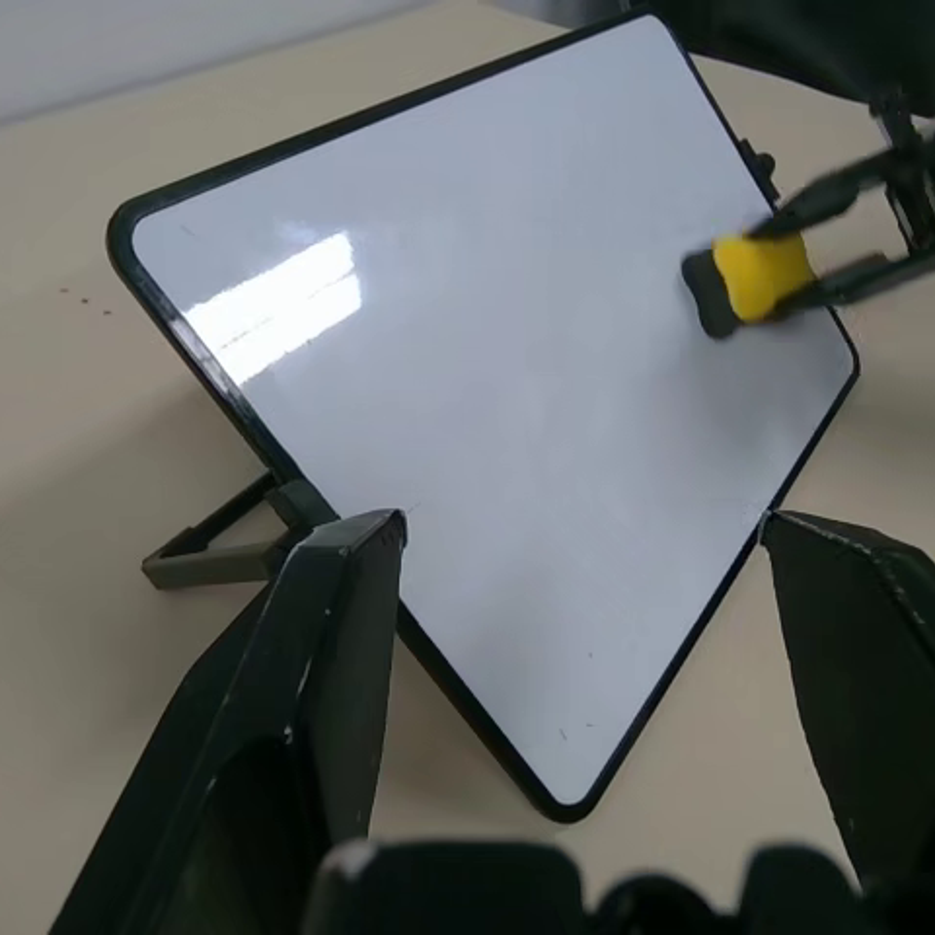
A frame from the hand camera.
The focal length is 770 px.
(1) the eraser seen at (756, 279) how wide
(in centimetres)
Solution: Maybe 3.4 centimetres.
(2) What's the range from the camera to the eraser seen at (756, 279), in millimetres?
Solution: Estimated at 299 millimetres.
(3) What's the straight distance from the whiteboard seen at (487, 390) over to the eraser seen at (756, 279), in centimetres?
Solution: It comes to 13.4 centimetres.
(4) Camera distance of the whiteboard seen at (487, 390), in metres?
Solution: The depth is 0.228 metres.
